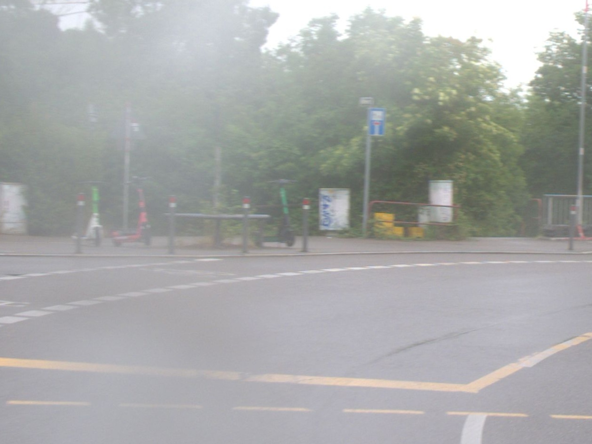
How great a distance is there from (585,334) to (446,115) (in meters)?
22.2

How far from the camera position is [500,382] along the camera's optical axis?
13.1 metres

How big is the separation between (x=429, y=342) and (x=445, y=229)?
22.7 m

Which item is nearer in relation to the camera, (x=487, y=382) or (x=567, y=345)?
(x=487, y=382)

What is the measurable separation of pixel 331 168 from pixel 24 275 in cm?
2078

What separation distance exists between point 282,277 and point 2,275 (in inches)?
171

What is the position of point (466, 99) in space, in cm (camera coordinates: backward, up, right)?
(-3911, 292, 410)

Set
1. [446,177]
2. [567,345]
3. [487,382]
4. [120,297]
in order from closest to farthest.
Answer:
[487,382]
[567,345]
[120,297]
[446,177]

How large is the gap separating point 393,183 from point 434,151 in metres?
1.28

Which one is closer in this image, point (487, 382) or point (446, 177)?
point (487, 382)

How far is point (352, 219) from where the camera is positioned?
130 ft

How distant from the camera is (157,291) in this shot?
19.4 meters

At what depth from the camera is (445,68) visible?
4000 cm

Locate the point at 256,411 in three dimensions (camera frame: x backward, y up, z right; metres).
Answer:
(-10.80, -1.25, -0.26)

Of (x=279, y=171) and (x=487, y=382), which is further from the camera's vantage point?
(x=279, y=171)

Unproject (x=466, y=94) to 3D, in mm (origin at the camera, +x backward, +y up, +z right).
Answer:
(-38746, 3035, 4074)

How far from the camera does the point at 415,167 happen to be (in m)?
39.7

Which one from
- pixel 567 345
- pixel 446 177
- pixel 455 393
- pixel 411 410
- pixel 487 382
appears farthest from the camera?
pixel 446 177

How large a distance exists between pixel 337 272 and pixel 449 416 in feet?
44.1

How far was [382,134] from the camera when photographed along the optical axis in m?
37.3

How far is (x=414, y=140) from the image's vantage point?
39.4 meters

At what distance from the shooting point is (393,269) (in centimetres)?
2572

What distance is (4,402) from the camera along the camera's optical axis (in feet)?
34.8
